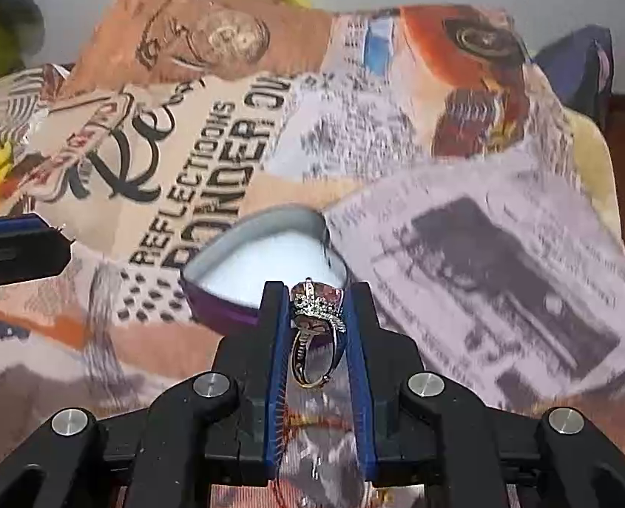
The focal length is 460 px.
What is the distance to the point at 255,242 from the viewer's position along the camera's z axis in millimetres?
299

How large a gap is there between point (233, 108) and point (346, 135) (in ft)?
0.392

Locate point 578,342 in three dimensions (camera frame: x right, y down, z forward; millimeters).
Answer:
(154, 57, 232)

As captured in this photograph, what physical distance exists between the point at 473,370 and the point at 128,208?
0.291 m

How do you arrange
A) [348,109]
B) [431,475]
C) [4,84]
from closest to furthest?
[431,475]
[348,109]
[4,84]

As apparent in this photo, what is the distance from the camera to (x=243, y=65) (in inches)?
24.24

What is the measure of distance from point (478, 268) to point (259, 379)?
232 millimetres

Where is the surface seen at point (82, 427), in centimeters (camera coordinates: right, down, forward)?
(-3.9, 3.1, 6.8)

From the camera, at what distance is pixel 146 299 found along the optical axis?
294 millimetres

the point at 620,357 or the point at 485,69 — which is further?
the point at 485,69

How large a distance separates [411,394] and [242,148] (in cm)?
35.9

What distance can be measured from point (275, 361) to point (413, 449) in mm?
34

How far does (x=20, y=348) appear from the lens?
0.749 ft

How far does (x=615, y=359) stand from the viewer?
22.0 cm

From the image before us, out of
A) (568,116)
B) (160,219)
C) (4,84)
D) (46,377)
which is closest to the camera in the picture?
(46,377)

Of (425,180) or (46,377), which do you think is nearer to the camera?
(46,377)

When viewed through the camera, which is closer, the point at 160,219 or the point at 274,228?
the point at 274,228

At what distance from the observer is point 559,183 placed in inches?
15.57

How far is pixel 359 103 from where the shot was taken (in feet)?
1.494

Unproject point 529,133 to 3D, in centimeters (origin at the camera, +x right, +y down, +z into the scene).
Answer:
(23.2, -12.2, 43.6)

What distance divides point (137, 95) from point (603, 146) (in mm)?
621

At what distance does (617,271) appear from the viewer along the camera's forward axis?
0.887 ft

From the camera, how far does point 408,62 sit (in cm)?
64.5
